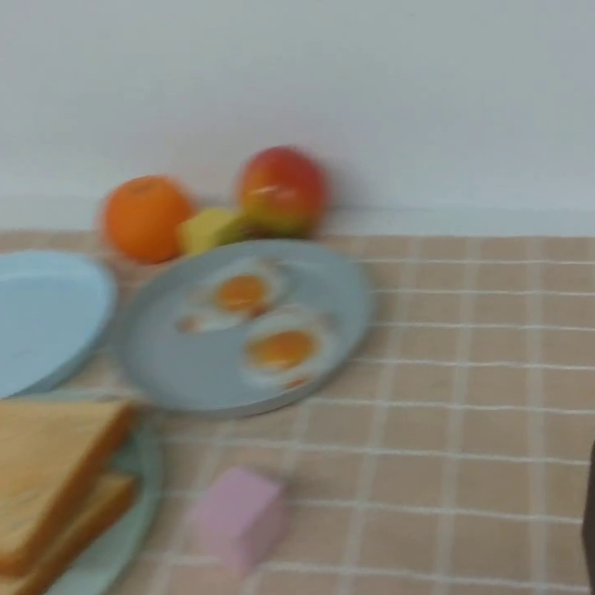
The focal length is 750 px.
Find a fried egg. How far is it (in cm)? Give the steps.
Pixel: (238, 292)
Edge pixels: (177, 320), (283, 272)
Size in pixels = √((283 − 177)² + (320 − 272)²) = 116 px
True size ≈ 8.8 cm
Distance from the camera = focal length × true size / size in pixels = 750 × 8.8 / 116 = 56.9 cm
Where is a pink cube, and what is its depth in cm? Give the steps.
Pixel: (238, 517)
Edge pixels: (212, 555), (270, 479)
Size in pixels = √((270 − 212)² + (555 − 479)²) = 96 px
True size ≈ 4.8 cm
Distance from the camera = focal length × true size / size in pixels = 750 × 4.8 / 96 = 37.5 cm
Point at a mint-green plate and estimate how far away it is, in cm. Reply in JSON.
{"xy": [116, 540], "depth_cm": 41.0}
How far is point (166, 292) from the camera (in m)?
0.577
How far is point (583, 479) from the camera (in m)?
0.415
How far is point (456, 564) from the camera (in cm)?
38.1
